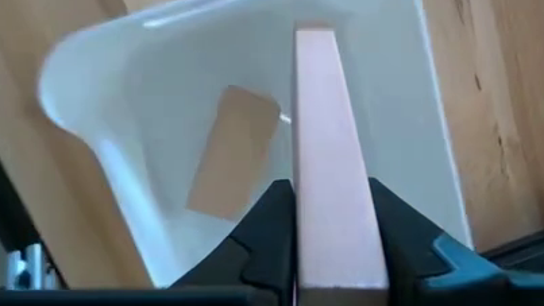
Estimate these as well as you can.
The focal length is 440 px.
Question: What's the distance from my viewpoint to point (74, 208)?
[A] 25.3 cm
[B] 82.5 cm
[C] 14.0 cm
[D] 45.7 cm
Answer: [A] 25.3 cm

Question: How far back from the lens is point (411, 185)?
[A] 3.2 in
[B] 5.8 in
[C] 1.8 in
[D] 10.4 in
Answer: [D] 10.4 in

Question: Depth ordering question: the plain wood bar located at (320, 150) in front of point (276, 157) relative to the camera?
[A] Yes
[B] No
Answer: [A] Yes

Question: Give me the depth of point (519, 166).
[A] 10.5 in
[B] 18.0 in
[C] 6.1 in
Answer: [A] 10.5 in

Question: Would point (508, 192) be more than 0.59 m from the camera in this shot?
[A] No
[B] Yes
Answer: [A] No

